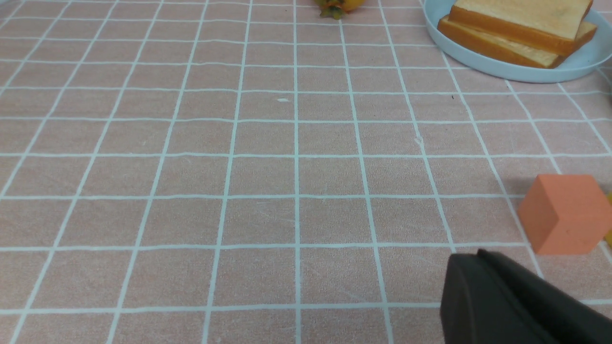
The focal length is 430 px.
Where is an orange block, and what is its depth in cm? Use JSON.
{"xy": [564, 215], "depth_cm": 24.5}
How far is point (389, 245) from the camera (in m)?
0.27
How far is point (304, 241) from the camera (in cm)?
26.6
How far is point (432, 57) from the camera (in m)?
0.42
